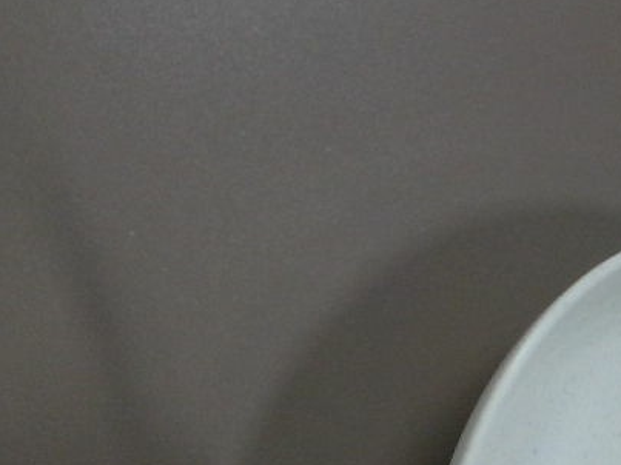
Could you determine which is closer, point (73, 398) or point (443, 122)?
point (73, 398)

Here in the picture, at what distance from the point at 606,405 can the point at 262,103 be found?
121 millimetres

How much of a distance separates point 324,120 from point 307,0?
0.03 meters

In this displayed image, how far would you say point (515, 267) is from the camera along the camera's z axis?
0.20 metres

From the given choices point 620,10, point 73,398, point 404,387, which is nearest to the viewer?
point 73,398

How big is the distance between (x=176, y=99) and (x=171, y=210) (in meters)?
0.03

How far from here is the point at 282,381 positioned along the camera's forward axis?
0.17 metres

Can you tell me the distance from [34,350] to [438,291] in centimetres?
9.7

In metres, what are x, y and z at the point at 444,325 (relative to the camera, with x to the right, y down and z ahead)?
(0.035, 0.025, 0.186)

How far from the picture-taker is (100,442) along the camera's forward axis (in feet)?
0.52

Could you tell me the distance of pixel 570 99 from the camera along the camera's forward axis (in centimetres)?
20.9

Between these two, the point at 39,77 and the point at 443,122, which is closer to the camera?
the point at 39,77

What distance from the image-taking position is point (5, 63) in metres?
0.16

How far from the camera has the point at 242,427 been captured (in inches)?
6.56

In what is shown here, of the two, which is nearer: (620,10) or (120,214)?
(120,214)

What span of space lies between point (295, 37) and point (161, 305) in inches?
2.93

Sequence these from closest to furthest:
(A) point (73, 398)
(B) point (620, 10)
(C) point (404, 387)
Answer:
(A) point (73, 398) < (C) point (404, 387) < (B) point (620, 10)

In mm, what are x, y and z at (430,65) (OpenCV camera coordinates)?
(33, -45, 195)

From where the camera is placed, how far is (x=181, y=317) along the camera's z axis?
166 millimetres

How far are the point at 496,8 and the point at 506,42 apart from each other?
10 mm

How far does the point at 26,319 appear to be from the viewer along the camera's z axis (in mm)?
156

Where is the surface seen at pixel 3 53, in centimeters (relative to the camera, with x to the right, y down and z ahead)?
(-6.6, -3.9, 16.2)

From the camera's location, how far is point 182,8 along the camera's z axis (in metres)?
0.18
